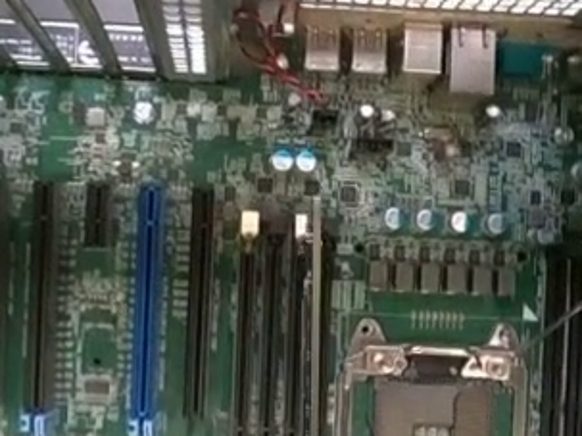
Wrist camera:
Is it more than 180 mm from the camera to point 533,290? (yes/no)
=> Yes.
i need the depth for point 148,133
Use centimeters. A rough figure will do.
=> 30 cm.
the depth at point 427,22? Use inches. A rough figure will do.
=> 11 in.
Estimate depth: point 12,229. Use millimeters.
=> 295 mm.
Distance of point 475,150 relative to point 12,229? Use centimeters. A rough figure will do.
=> 19 cm.
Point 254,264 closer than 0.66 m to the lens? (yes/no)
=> Yes.
